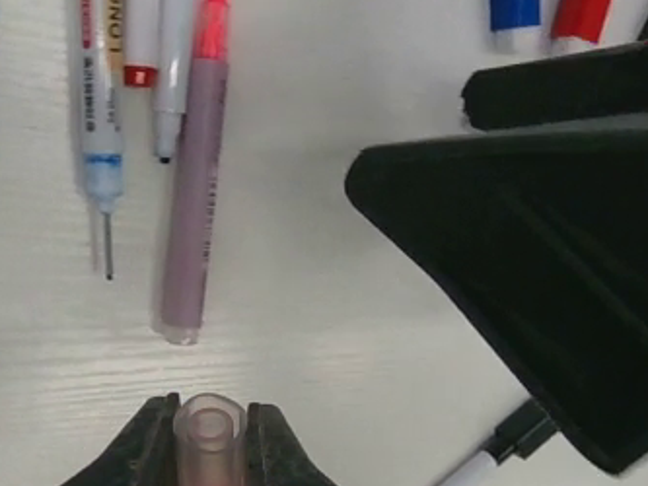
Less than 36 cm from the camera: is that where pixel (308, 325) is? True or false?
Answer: True.
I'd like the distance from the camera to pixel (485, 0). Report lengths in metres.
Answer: 0.268 m.
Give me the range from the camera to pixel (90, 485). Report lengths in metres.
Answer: 0.094 m.
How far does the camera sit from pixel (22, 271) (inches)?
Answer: 7.8 in.
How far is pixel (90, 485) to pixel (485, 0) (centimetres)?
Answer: 22.2 cm.
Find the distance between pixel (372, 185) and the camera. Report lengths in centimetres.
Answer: 16.0 cm.
